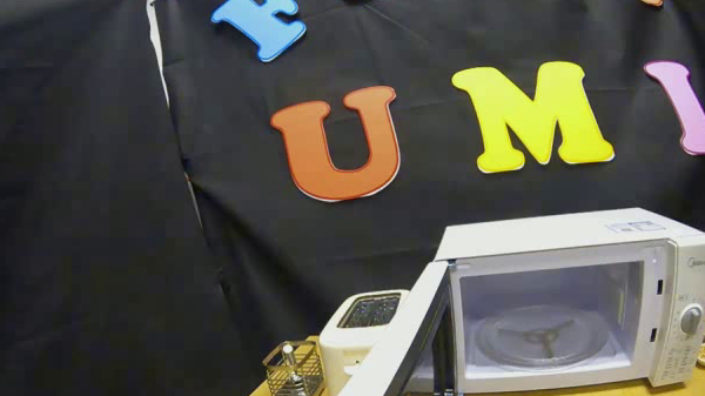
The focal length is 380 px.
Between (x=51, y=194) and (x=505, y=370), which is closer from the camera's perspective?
(x=505, y=370)

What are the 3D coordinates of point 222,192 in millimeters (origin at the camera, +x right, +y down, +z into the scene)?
(-311, -25, 875)

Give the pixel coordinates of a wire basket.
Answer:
(294, 376)

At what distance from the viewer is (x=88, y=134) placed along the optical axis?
0.697 metres

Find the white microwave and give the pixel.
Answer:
(578, 284)

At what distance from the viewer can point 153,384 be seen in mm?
667

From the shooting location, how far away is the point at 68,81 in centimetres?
67.3

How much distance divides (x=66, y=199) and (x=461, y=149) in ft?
2.838

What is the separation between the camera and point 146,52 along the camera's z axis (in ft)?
2.792

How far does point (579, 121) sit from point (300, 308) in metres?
0.866

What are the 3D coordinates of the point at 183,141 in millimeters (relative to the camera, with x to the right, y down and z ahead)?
(-418, -184, 891)

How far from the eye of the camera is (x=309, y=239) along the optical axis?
0.863 meters

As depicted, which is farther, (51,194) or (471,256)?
(51,194)

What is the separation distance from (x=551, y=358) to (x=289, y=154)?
2.366ft

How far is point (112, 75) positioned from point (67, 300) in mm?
627

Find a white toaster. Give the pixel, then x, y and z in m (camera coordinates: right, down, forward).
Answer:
(368, 314), at (0.025, 0.186, 0.510)

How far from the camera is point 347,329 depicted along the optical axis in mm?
461

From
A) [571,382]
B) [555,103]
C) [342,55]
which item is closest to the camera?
[571,382]

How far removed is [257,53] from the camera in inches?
35.97

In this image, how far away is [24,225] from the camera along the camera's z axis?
0.549m
